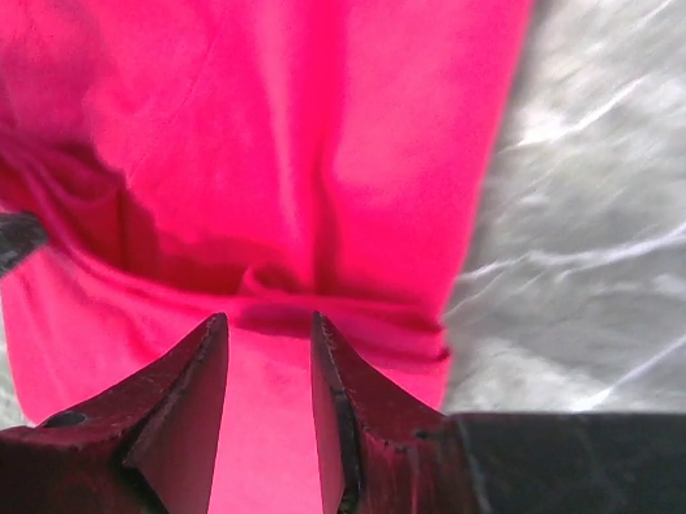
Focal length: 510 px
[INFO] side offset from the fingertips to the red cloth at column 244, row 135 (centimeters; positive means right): -0.7
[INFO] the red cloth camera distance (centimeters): 14.7
